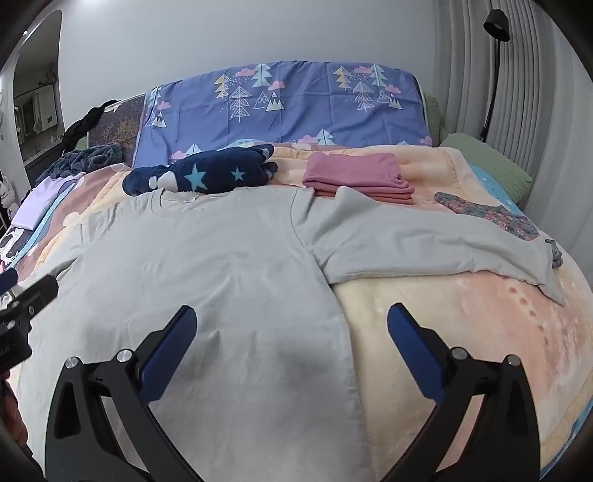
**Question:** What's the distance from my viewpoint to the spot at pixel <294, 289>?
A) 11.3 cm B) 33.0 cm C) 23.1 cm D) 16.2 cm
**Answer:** C)

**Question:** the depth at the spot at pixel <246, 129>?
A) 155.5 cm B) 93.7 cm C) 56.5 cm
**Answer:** B)

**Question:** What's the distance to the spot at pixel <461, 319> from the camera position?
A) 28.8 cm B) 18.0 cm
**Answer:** B)

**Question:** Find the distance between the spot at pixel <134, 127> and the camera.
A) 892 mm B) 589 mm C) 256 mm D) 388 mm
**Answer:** A)

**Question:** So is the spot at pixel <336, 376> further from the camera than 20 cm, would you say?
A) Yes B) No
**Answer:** B)

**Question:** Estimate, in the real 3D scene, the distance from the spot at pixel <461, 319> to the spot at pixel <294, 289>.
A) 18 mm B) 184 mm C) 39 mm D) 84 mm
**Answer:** B)

